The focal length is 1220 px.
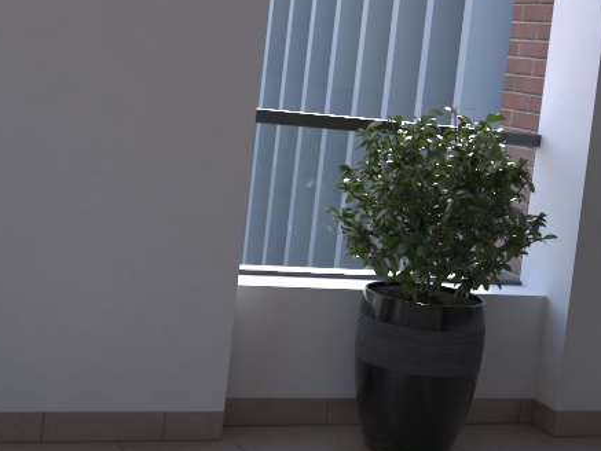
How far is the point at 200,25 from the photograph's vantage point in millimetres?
3875

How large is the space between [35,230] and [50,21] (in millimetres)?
650

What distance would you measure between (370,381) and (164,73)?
4.05 feet

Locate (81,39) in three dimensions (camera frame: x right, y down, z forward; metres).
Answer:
(-0.68, -0.58, 3.75)

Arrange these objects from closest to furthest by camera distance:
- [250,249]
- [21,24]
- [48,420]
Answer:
[21,24] → [48,420] → [250,249]

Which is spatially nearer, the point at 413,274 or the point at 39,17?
the point at 39,17

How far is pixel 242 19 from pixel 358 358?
3.97 ft

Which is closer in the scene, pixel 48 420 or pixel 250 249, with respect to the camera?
pixel 48 420

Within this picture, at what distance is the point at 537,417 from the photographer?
15.5 feet

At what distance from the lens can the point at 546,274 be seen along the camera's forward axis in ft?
15.4

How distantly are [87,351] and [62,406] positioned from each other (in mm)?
190

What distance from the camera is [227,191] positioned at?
401 cm

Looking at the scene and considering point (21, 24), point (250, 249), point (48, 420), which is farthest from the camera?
point (250, 249)

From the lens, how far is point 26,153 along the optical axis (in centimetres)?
375

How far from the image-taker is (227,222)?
4024 mm

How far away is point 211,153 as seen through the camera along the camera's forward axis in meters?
3.96

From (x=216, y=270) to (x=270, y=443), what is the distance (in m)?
0.63

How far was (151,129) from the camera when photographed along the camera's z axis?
3879mm

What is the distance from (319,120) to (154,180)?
78 centimetres

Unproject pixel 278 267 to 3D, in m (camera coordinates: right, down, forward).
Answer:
(-0.08, 0.15, 4.49)

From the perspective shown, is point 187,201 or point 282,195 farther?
point 282,195

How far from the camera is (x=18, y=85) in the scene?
12.2 feet

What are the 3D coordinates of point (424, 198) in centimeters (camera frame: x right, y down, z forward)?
(40, -9, 395)
